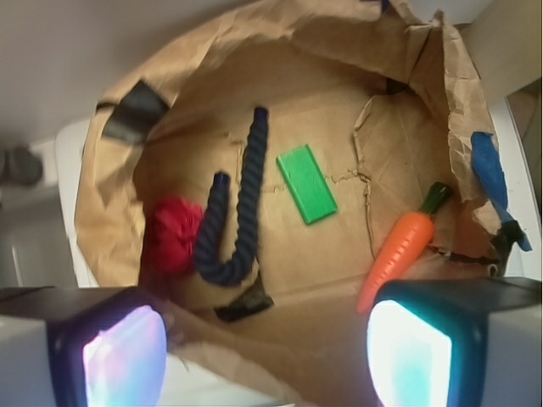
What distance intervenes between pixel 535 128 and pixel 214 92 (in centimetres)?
43.2

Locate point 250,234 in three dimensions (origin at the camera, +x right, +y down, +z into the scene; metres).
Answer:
(-0.006, 0.021, 0.222)

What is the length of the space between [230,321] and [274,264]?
60 millimetres

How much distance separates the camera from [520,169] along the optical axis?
0.257m

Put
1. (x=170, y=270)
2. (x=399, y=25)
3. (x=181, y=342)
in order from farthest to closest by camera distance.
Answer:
(x=170, y=270)
(x=399, y=25)
(x=181, y=342)

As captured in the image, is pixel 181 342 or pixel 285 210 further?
pixel 285 210

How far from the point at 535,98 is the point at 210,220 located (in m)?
0.474

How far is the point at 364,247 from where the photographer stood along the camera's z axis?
244mm

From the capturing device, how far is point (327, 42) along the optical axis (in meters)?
0.191

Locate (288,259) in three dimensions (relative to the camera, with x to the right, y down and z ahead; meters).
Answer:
(0.027, 0.045, 0.245)

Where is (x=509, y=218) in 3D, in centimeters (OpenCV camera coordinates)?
(12.8, 0.6, 13.2)

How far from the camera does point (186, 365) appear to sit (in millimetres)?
248

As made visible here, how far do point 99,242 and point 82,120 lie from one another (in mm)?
171

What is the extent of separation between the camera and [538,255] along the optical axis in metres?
0.250

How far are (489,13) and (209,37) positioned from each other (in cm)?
24.1

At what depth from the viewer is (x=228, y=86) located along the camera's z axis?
0.782ft

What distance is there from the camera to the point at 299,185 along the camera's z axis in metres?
0.234

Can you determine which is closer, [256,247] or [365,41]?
[365,41]

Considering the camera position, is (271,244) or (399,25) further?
(271,244)

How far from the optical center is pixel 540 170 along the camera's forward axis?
339 mm

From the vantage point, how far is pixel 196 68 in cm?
16.2

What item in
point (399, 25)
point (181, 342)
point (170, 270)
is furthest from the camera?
point (170, 270)
